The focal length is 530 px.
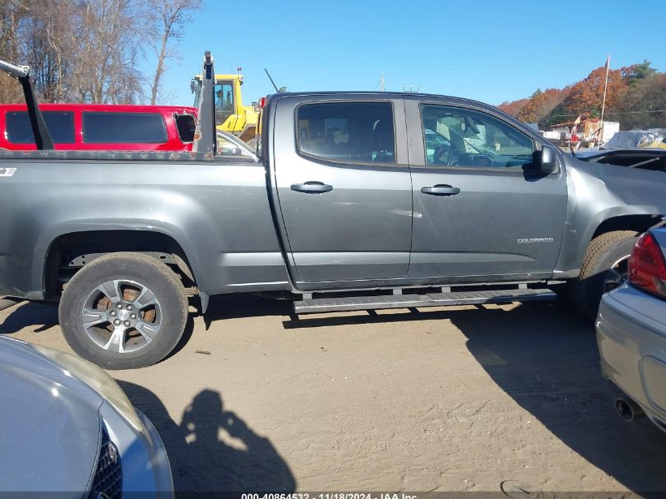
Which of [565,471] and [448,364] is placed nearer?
[565,471]

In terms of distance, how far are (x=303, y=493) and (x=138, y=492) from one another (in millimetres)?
1074

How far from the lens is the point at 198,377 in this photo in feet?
12.4

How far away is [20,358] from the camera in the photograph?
2125mm

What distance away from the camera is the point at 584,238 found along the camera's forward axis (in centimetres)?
420

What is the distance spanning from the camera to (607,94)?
54.5 meters

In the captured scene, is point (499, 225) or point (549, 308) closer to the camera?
point (499, 225)

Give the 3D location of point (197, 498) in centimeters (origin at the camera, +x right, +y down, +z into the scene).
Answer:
(-66, 121, 256)

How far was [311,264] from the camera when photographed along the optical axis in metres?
3.98

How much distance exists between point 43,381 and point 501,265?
3.33m

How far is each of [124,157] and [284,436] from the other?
222 cm

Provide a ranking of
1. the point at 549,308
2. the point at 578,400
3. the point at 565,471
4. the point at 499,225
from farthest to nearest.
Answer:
the point at 549,308, the point at 499,225, the point at 578,400, the point at 565,471

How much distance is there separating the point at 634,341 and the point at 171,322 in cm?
295

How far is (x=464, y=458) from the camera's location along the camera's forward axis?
283 centimetres

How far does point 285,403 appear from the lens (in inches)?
134

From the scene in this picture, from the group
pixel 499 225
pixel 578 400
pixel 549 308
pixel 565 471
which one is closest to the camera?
pixel 565 471

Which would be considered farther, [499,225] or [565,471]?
[499,225]

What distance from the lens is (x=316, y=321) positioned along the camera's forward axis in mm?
4759

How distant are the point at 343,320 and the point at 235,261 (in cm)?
132

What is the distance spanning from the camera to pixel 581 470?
2.72 meters

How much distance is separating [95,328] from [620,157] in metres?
5.21

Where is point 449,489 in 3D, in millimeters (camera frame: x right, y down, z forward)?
(573, 1182, 2592)

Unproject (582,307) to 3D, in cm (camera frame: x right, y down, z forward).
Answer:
(212, 49, 448)
